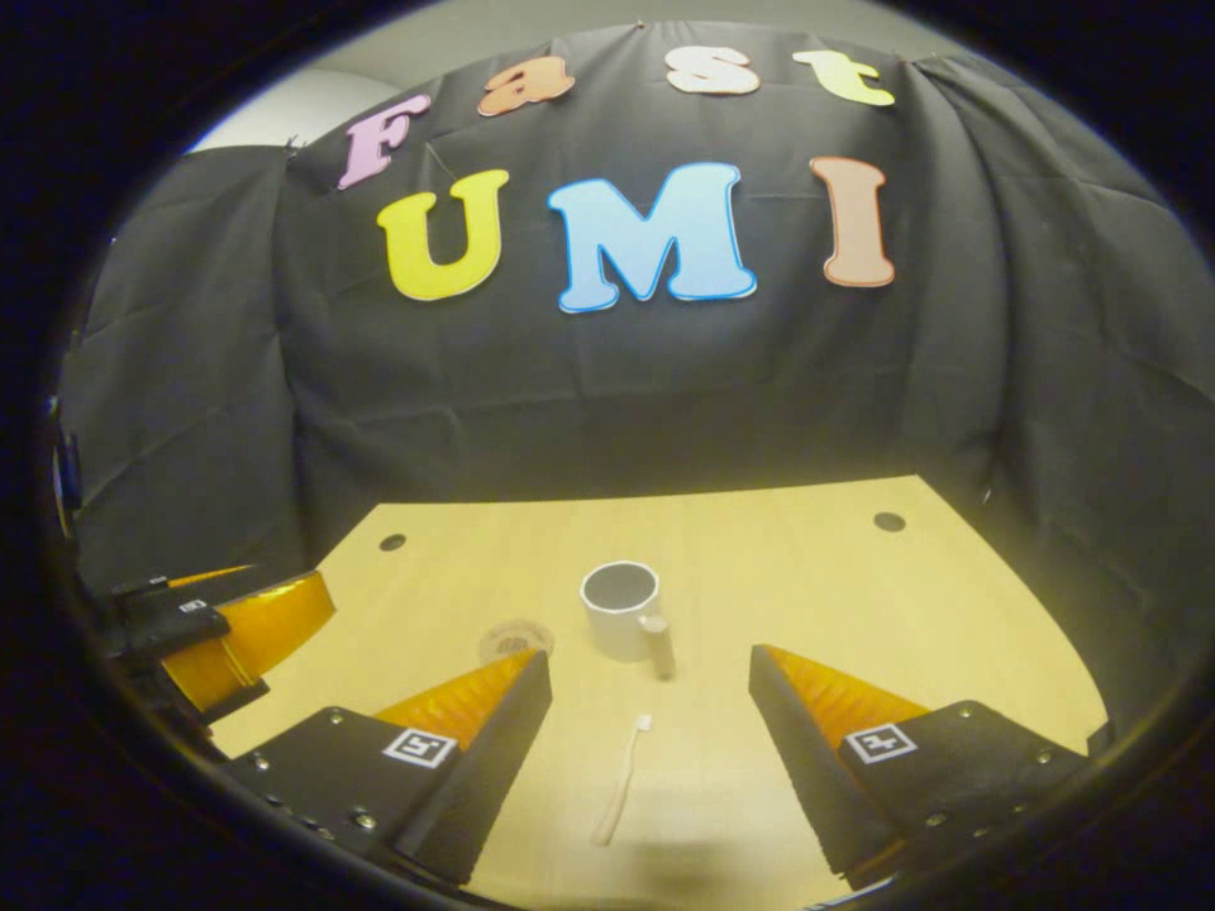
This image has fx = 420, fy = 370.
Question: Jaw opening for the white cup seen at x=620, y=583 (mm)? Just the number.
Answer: 65

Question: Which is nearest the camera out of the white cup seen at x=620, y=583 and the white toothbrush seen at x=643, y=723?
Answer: white toothbrush

